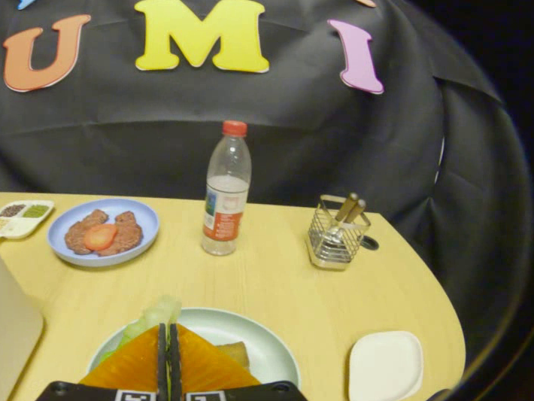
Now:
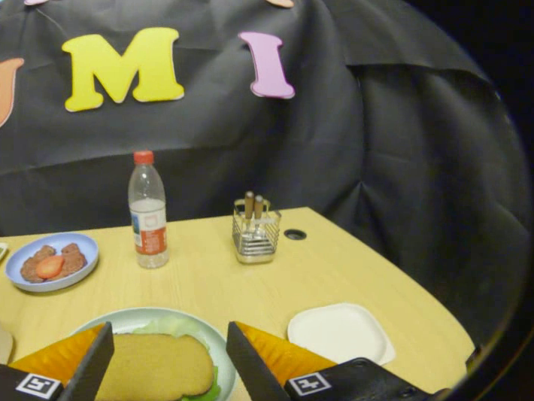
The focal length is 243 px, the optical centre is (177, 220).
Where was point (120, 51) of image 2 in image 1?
[201, 16]
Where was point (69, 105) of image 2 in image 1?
[140, 63]
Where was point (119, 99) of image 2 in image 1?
[196, 63]
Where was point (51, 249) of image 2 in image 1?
[104, 215]
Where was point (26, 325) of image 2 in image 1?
[62, 305]
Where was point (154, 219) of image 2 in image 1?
[234, 201]
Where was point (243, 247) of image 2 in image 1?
[322, 249]
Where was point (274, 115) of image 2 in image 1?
[360, 108]
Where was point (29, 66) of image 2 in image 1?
[97, 23]
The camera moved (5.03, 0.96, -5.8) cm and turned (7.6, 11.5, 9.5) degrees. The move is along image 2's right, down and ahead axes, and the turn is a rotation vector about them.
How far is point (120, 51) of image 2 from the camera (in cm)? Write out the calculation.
In image 1: (201, 16)
Lens distortion: too large to triangulate
Estimated depth ≈ 55.8 cm
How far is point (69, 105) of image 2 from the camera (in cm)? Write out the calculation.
In image 1: (140, 63)
Lens distortion: too large to triangulate
Estimated depth ≈ 61.0 cm
